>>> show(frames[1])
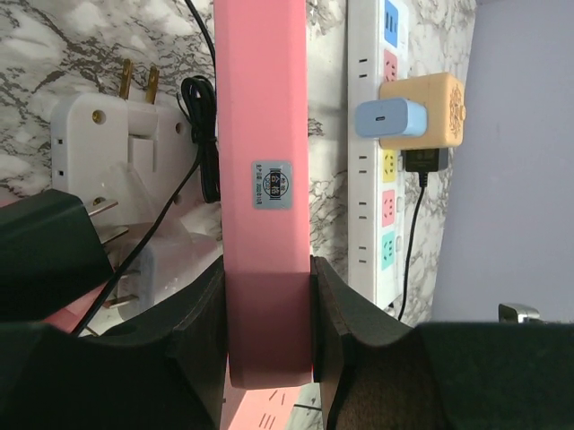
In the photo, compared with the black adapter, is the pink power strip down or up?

up

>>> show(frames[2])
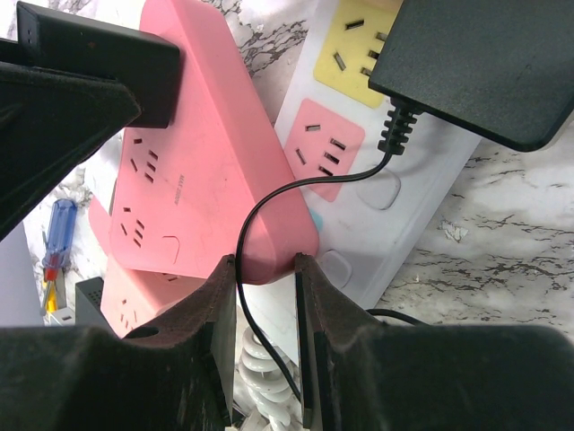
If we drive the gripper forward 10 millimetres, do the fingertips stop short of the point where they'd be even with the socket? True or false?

true

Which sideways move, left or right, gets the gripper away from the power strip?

left

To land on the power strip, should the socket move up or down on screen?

down

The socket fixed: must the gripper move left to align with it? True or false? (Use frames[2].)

false

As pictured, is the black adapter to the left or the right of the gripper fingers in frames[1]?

left

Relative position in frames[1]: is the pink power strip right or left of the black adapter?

right

